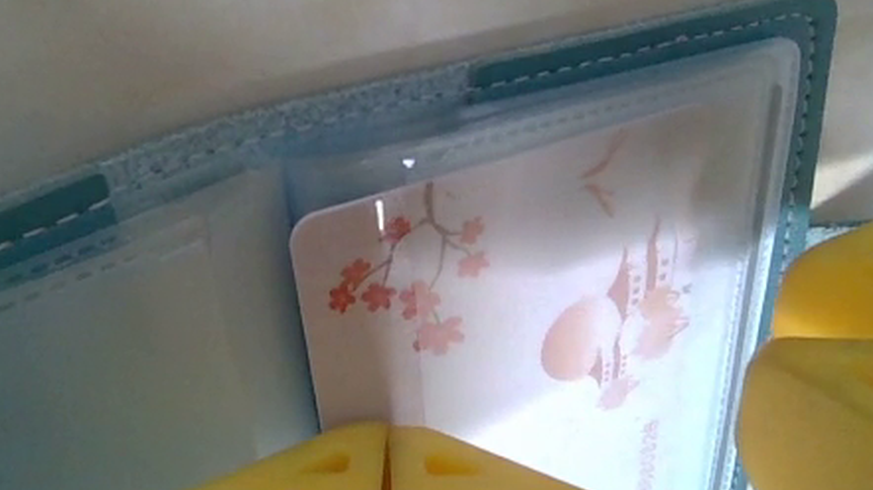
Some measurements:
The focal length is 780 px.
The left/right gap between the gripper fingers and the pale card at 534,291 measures 1.8 cm to the right.
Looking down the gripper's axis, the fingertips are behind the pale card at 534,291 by 1.3 cm.
